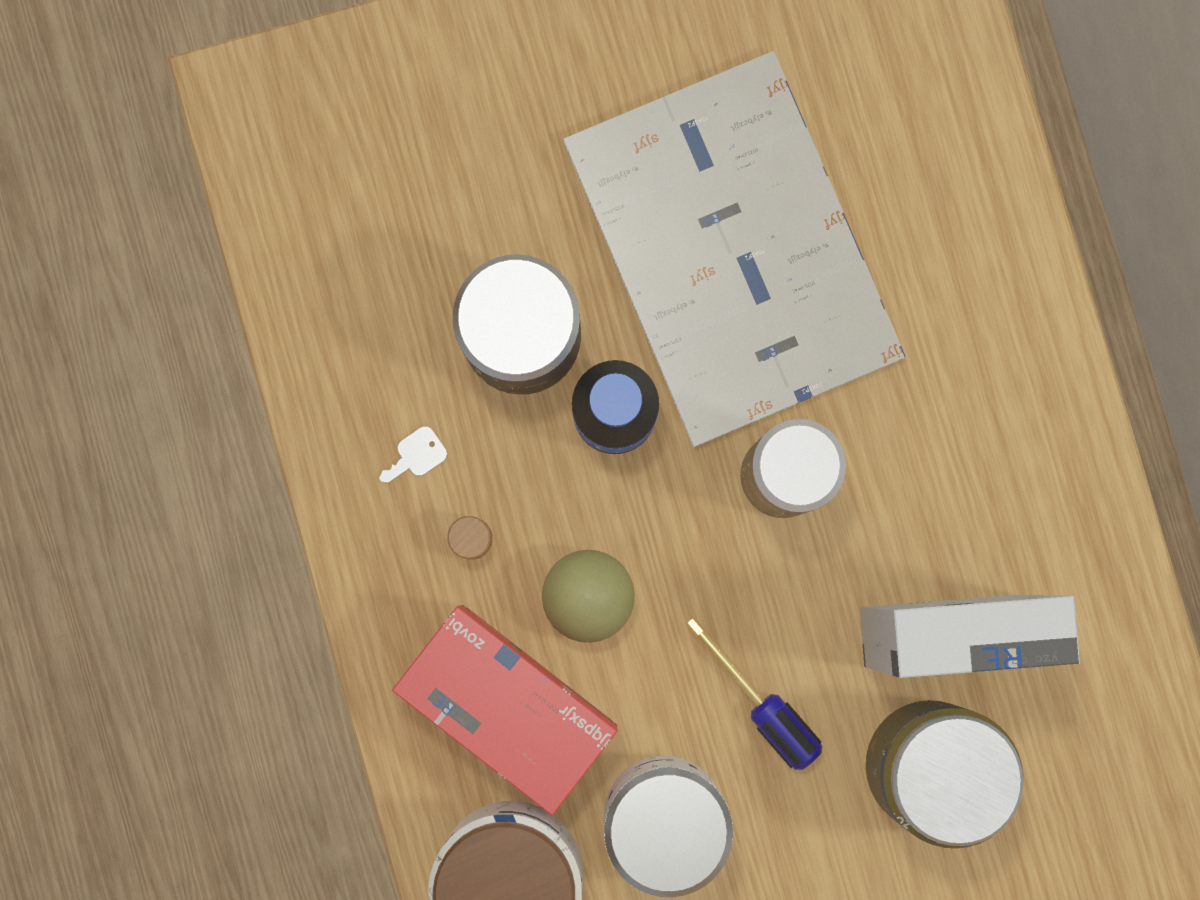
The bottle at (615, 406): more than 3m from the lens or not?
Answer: No
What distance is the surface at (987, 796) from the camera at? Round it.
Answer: ~1.4m
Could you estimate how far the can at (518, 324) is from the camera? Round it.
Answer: ~1.4m
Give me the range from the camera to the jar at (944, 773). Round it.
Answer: ~1.4m
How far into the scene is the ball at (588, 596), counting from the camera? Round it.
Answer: ~1.5m
